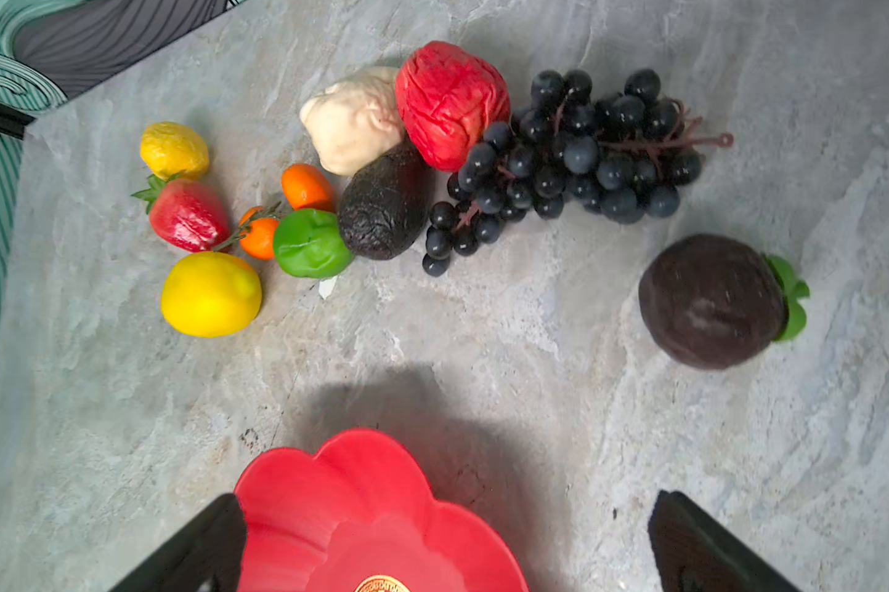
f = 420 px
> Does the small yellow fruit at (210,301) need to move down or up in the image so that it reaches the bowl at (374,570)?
Down.
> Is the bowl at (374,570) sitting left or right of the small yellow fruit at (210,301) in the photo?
Right.
